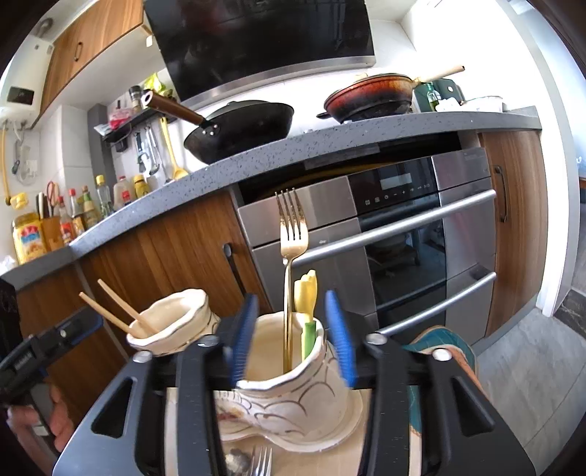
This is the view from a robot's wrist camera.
From where this photo was taken, how far away is point (221, 77) (inches)?

About 28.0 inches.

So how far away from us is point (339, 332) in this picture (inches)?

The depth is 3.4 inches.

What is the depth value of point (217, 294) (inches)?

Estimated at 16.2 inches.

Depth of point (466, 236) from the viewer (inches)?

About 16.2 inches from the camera.

By what amount is point (367, 251) deeper than point (255, 345) (inches)?

Roughly 9.2 inches farther from the camera.

What's the camera's distance to point (114, 275) (inches)?

Somewhere near 15.5 inches.

